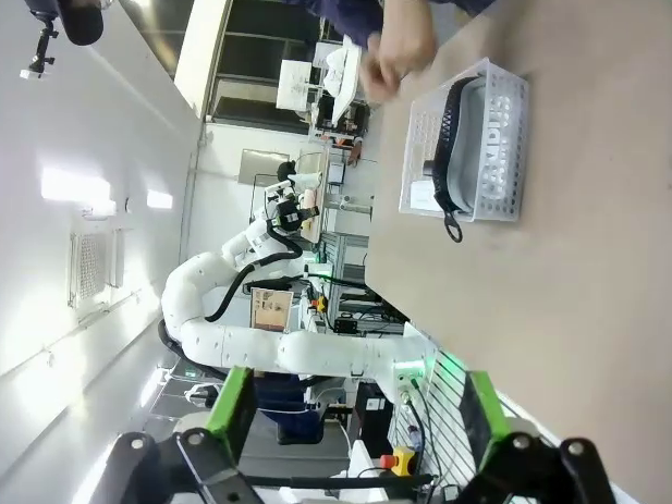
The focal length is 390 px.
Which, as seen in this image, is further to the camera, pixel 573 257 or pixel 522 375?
pixel 522 375

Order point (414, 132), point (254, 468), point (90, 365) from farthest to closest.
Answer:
point (254, 468), point (90, 365), point (414, 132)

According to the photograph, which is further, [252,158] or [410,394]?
[252,158]

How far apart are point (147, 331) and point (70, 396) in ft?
5.350

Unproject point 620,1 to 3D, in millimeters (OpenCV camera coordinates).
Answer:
(296, -263, 271)

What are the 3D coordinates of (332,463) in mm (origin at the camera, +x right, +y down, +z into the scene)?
(-32, 2107, 3547)

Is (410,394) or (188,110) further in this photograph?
(188,110)

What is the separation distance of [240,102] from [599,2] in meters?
6.302

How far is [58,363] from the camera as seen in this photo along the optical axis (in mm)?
2117

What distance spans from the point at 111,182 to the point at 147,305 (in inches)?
59.36

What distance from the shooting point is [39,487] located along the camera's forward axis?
5.398 ft

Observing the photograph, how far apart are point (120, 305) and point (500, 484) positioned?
3781mm

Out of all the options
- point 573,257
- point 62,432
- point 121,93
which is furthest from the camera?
point 121,93

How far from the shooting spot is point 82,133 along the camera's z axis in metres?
2.401

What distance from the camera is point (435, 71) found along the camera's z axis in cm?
78.1

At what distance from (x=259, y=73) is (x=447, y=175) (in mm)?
6196

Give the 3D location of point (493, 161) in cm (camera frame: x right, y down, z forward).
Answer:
(19.5, -11.2, 45.3)

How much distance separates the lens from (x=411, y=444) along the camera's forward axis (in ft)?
3.223

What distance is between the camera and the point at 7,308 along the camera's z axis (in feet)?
5.377

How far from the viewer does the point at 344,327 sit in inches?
100.85

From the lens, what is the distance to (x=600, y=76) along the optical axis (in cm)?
32.1

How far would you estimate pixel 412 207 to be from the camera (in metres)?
0.665

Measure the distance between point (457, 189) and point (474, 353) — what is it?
242 mm
